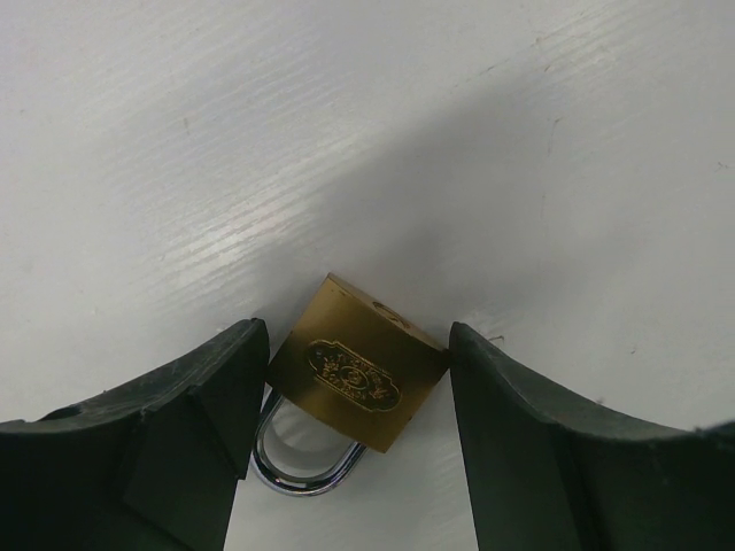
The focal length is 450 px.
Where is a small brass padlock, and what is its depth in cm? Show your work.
Position in the image: (353, 364)
Edge pixels: (295, 325), (418, 407)
Size in the image = √((418 − 295)² + (407 − 325)²) = 148 px
Physical size ≈ 4.6 cm
Depth = focal length × physical size / size in the image = 450 × 4.6 / 148 = 14.0 cm
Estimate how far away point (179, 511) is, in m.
0.083
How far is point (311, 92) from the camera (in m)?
0.141
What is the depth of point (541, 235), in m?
0.151
